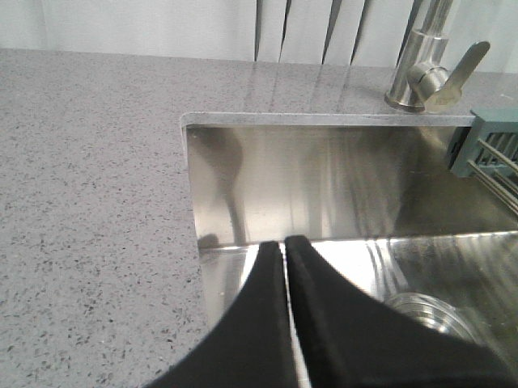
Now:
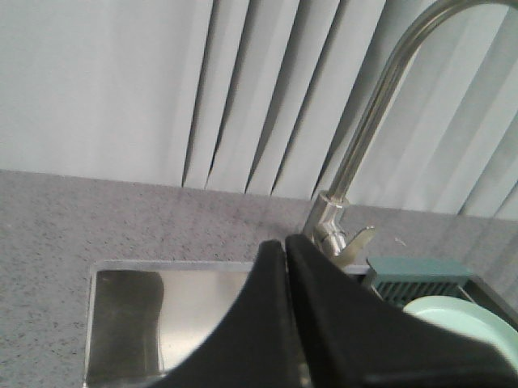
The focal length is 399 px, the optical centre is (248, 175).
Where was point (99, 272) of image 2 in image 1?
[187, 125]
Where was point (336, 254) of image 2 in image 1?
[437, 89]
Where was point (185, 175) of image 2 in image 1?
[257, 53]
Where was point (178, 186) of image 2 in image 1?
[251, 60]
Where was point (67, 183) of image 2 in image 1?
[143, 59]
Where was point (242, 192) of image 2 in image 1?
[319, 64]
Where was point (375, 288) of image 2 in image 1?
[484, 140]
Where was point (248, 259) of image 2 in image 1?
[336, 111]
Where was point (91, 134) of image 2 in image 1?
[159, 11]
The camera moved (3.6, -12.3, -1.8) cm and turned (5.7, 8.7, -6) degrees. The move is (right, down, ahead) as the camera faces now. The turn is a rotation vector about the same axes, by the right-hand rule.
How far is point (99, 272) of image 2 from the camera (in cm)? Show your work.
Match in image 1: (187, 125)
Lens distortion: small
Without the rotation = (187, 125) rotated by (-5.7, -8.7, 6) degrees = (128, 154)
Shift in y = 154 - 272 = -118 px
Pixels from centre = 154 - 175 = -21 px
Depth = (focal length * move down - pixels from centre * move ahead) / shift = (399 * (-12.3) - (-21) * (-1.8)) / (-118) = (-4907.7 - 37.8) / (-118) = -4945.5 / (-118) = 41.9 cm
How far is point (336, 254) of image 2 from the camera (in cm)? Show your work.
Match in image 1: (437, 89)
Lens distortion: small
Without the rotation = (437, 89) rotated by (-5.7, -8.7, 6) degrees = (371, 149)
Shift in y = 149 - 254 = -105 px
Pixels from centre = 149 - 175 = -26 px
Depth = (focal length * move down - pixels from centre * move ahead) / shift = (399 * (-12.3) - (-26) * (-1.8)) / (-105) = (-4907.7 - 46.8) / (-105) = -4954.5 / (-105) = 47.2 cm
